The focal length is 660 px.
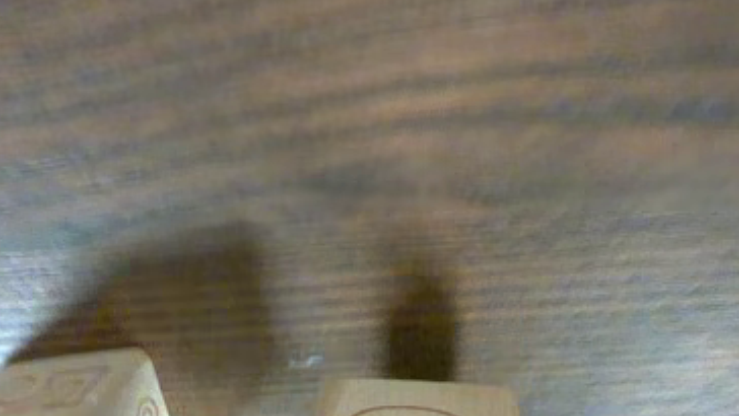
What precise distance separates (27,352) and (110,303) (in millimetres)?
20

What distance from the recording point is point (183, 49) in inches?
4.17

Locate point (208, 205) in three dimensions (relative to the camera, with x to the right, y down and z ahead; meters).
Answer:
(-0.027, 0.000, 0.111)

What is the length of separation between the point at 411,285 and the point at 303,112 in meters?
0.03

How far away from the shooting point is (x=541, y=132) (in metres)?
0.10

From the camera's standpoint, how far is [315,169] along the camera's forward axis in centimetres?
10.8

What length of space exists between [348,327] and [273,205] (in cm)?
2.5

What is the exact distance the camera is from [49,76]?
0.11 m

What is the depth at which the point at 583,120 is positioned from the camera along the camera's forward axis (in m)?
0.10

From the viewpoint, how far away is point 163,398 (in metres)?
0.12

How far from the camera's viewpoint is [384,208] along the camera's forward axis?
0.11m

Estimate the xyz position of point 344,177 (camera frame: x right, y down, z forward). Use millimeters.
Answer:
(-4, -5, 108)

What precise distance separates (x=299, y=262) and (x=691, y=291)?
2.58 inches

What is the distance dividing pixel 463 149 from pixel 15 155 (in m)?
0.07

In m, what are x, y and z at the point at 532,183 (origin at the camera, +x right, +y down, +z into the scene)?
(0.026, -0.004, 0.105)

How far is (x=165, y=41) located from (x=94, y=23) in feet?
0.04

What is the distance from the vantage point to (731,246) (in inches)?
4.11

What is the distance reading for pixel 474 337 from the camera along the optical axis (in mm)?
112
